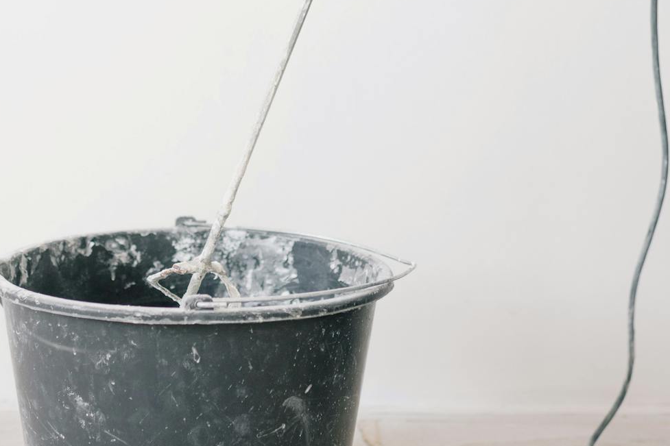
The depth of the bucket rim at [199, 306] is 1174mm.
